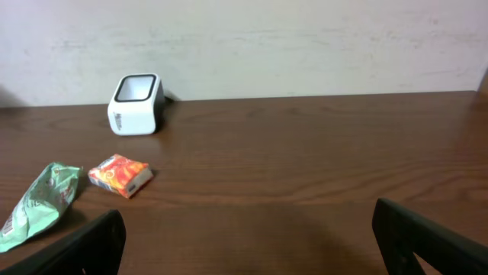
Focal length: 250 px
how far forward along the gripper's axis is the green packet relative to the finger tips
(in cm) Digits only. -> 16.0
I'm aiming for the green packet: left or right from here? -> left
